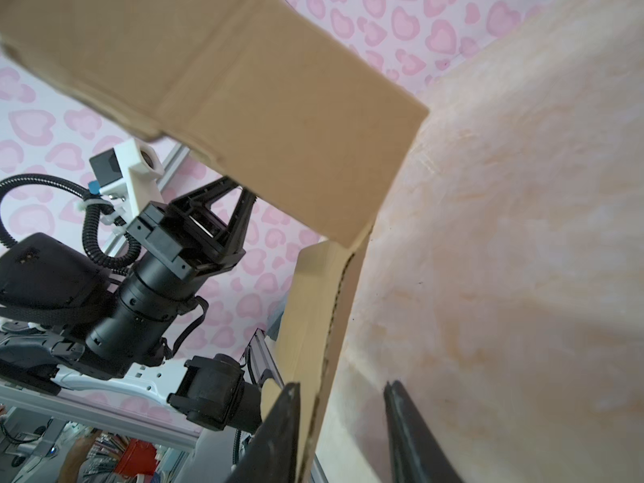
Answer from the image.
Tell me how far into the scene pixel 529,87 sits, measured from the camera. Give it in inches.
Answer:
Looks like 13.5 in.
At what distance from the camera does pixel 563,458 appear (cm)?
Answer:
15.2 cm, roughly.
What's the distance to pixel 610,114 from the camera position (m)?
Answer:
The depth is 0.232 m.
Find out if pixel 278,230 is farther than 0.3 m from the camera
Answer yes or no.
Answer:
yes
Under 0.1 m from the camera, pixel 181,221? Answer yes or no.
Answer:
no
